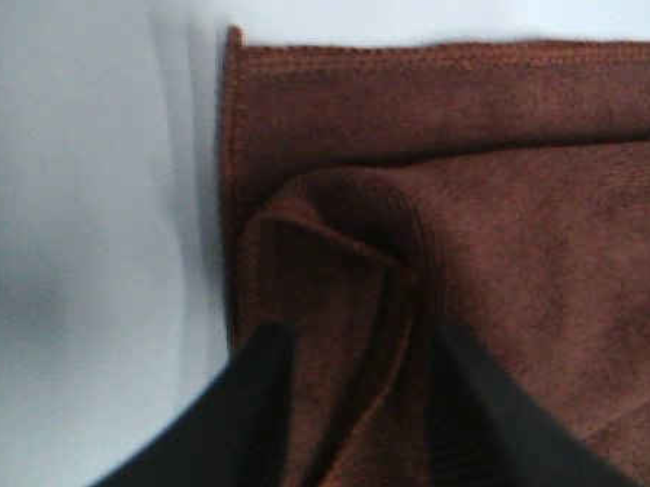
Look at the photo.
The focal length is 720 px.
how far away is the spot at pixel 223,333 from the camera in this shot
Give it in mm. Around 153 mm.
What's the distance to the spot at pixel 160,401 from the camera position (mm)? Around 149 mm.
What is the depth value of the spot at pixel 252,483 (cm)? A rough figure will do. Around 9 cm.
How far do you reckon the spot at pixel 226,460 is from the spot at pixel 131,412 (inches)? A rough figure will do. Around 3 in.
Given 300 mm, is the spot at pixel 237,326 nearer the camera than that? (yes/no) Yes.
